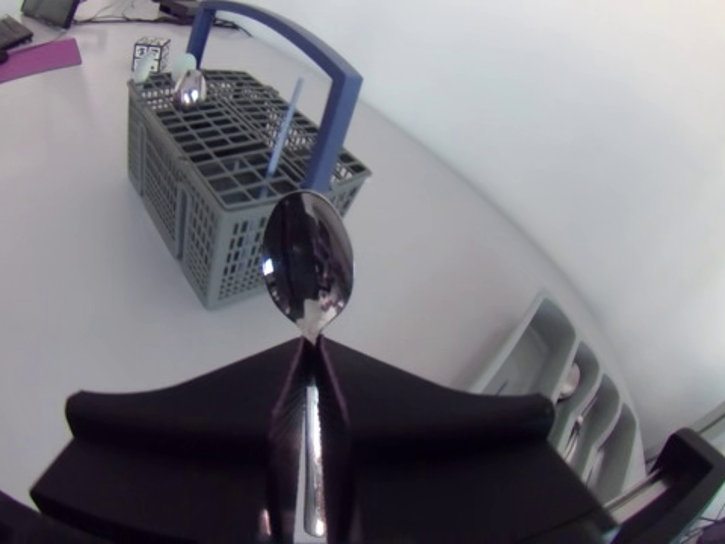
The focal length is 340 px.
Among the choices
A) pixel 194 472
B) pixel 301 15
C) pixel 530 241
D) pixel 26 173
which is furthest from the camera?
pixel 301 15

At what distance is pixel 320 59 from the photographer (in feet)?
0.597

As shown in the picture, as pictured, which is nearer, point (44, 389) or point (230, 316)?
point (44, 389)

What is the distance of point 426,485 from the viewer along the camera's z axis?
0.039m

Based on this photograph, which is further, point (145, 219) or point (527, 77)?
point (527, 77)

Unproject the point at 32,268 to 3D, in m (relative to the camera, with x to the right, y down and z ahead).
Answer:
(-0.292, 0.001, 0.201)

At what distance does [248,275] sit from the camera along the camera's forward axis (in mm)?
265

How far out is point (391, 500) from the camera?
0.122 ft

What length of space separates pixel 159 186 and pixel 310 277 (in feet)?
0.774

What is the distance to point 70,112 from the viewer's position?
1.091ft

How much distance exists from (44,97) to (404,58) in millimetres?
729

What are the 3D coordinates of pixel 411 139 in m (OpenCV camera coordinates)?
(0.115, -0.291, 0.722)

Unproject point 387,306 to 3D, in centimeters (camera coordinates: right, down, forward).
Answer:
(2.7, 3.7, 37.0)

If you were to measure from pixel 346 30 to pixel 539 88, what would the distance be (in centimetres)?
47.9

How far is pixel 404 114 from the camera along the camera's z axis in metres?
0.723

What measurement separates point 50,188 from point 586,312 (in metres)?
0.899

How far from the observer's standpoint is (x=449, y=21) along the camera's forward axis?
1.841ft

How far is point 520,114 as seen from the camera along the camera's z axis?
1.894 ft

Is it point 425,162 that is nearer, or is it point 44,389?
point 44,389

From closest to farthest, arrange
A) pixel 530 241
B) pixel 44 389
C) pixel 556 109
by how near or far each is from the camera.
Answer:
pixel 44 389
pixel 556 109
pixel 530 241

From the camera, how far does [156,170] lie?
247 millimetres

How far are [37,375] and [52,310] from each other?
2.36 inches

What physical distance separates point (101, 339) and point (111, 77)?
532 mm
